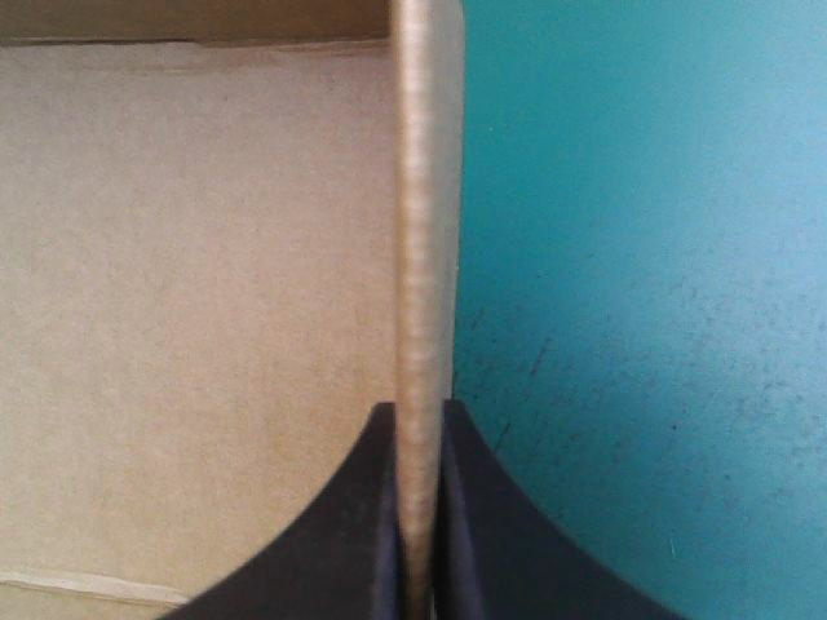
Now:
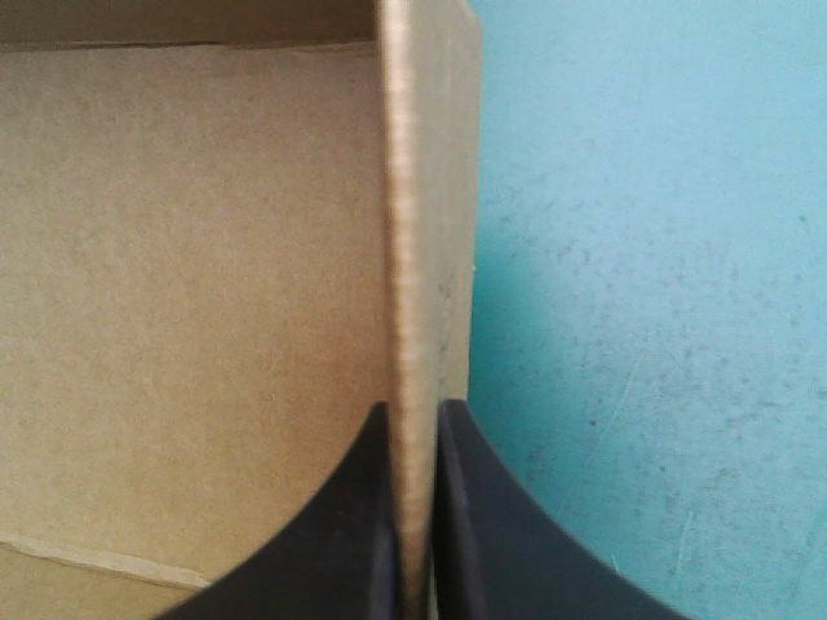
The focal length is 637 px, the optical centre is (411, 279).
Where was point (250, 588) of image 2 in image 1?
on the gripper
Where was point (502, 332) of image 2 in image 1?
[610, 345]
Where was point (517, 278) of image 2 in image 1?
[630, 304]
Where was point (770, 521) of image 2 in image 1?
[816, 540]
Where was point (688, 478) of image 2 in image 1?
[748, 490]
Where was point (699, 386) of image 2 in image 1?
[773, 415]
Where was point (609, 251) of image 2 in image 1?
[713, 292]
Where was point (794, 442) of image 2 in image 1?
out of view
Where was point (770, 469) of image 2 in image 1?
[825, 496]
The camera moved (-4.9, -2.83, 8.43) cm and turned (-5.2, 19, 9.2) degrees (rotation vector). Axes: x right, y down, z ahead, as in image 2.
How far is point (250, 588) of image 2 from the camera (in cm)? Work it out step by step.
Match in image 1: it moves with the camera, so can't triangulate
Depth by eye ≈ 6.4 cm
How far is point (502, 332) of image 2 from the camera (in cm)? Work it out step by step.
Match in image 1: (610, 345)
Lens distortion: small
With the camera's turn undone = (610, 345) rotated by (5.2, -19, -9.2) degrees = (396, 271)
Disparity in x = 396 - 502 = -106 px
Pixels from centre = 396 - 411 = -15 px
Depth = (focal length × move right - pixels from centre × move ahead) / disparity = (637 × (-4.9) - (-15) × 8.43) / (-106) = (-3121.3 - (-126.45)) / (-106) = -2994.85 / (-106) = 28.3 cm
